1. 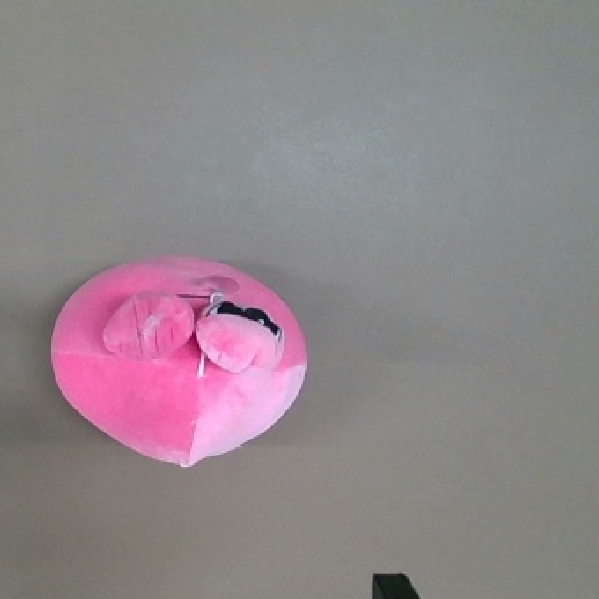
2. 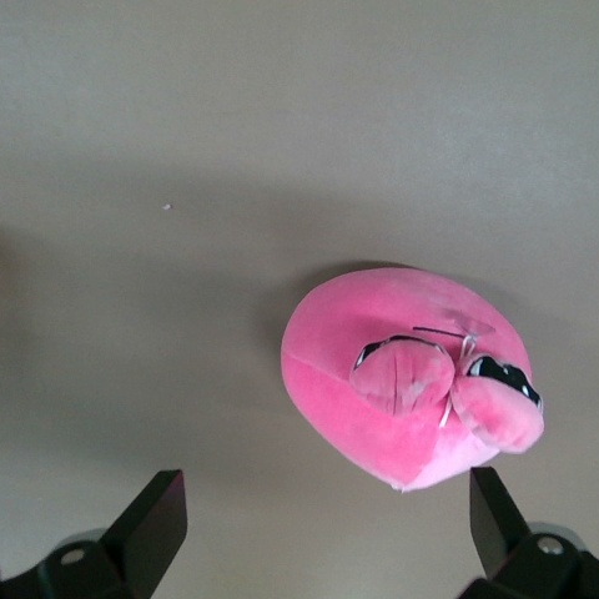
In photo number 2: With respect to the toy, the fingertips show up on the left side of the frame.
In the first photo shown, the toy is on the left.
